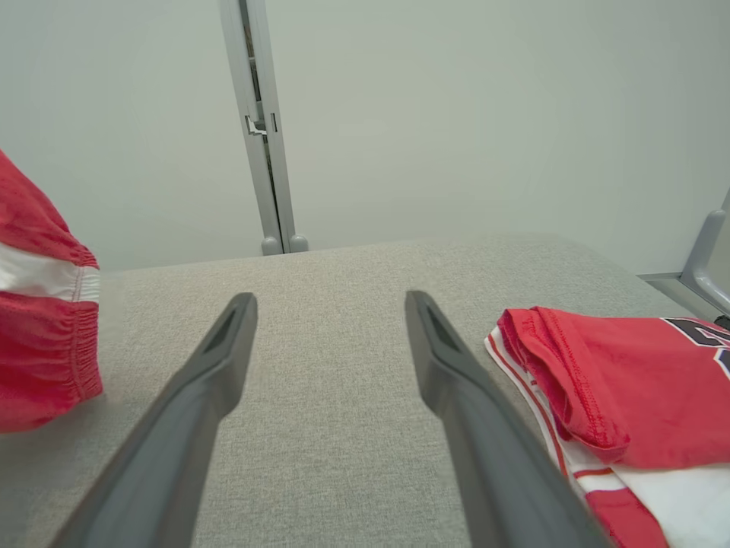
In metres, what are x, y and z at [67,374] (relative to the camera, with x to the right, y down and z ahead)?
(-0.191, 0.065, 0.218)

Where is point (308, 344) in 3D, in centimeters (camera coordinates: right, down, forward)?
(-5.1, 6.4, 33.7)

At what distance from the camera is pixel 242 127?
0.724 m

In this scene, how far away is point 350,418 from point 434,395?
7.92 inches

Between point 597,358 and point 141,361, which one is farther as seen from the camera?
point 141,361

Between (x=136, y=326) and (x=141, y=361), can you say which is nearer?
(x=141, y=361)

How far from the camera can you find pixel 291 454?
24.9 cm

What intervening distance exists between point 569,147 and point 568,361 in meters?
0.684

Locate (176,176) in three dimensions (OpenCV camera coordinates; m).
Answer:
(-0.398, -0.207, 0.748)

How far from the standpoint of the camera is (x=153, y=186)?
0.751 m

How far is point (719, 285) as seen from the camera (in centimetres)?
93.8

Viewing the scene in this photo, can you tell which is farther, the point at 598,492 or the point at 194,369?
the point at 598,492

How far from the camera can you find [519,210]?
0.866 m

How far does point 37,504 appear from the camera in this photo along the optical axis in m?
0.214

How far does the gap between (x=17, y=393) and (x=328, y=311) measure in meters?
0.252

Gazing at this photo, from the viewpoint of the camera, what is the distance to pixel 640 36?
0.713m

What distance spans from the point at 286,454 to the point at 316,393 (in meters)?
0.053

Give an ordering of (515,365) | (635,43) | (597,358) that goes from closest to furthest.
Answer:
(597,358) < (515,365) < (635,43)

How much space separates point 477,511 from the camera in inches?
2.61

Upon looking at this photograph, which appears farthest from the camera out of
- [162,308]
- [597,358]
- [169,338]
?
[162,308]

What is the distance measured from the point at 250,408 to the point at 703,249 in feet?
3.527

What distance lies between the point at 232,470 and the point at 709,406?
31.0 cm

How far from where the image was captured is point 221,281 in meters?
0.442
